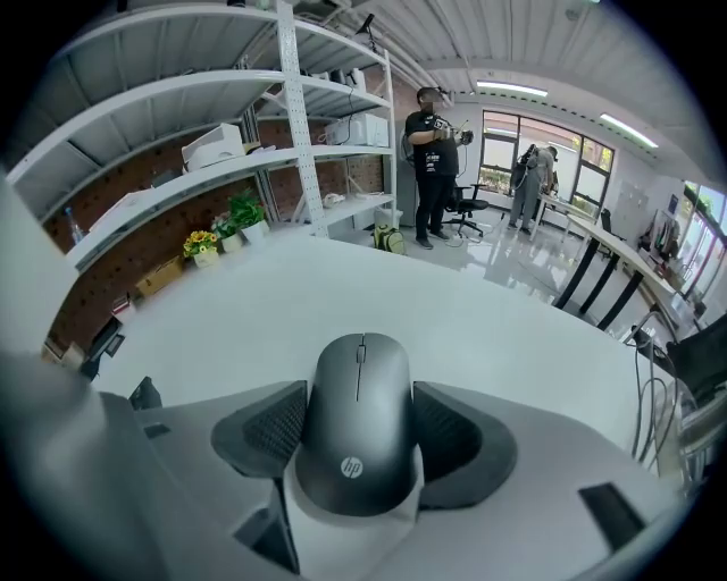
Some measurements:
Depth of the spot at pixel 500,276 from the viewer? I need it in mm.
1389 mm.
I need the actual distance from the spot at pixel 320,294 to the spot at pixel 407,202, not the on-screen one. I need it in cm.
242.9 cm.
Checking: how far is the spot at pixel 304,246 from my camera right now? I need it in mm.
300 mm.
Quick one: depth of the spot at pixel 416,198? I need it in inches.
79.8 in.
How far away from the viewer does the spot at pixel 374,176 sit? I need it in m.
2.028 m.
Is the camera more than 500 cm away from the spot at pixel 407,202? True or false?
False.
